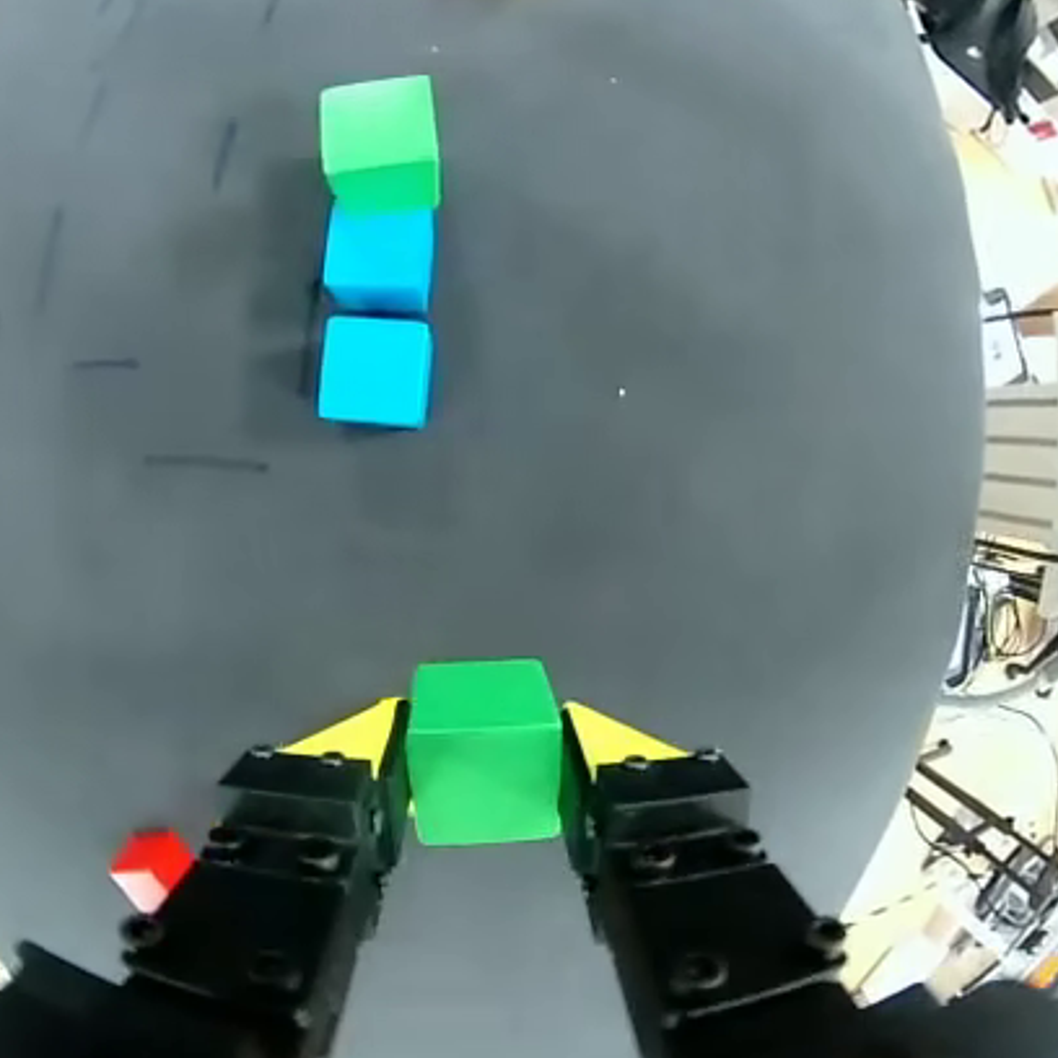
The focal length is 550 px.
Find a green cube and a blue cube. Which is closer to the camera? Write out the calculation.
Green cube: at (486, 724), depth ≈ 9.8 cm
Blue cube: at (374, 359), depth ≈ 15.0 cm
Compare the depths: 9.8 < 15.0
Closer: green cube
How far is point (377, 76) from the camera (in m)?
0.167
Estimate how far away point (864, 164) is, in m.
0.183
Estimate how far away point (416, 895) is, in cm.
20.2
